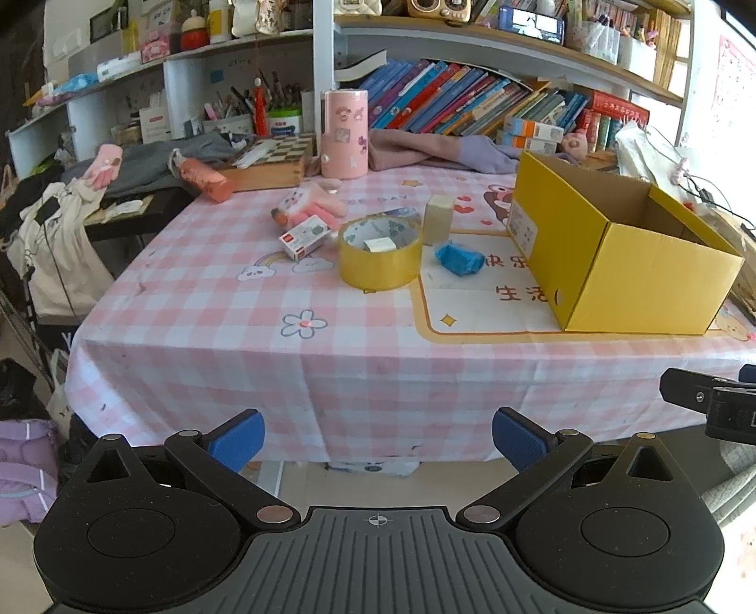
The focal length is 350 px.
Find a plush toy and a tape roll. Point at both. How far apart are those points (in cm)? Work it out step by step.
Plush toy: pixel (305, 201), depth ~ 39.8 cm
Tape roll: pixel (363, 269), depth ~ 32.4 cm
Gap across the image ~ 12.2 cm
Depth gap = 39.8 - 32.4 = 7.4 cm
Straight-line distance = sqrt(gap across the image**2 + depth gap**2) = sqrt(12.2**2 + 7.4**2) = 14.3 cm
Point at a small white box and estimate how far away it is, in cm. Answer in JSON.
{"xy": [153, 120], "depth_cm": 68.8}
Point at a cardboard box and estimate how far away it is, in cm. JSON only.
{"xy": [618, 256], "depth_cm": 24.2}
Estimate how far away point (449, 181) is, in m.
0.591
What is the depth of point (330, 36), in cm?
52.8
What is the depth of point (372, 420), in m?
0.328
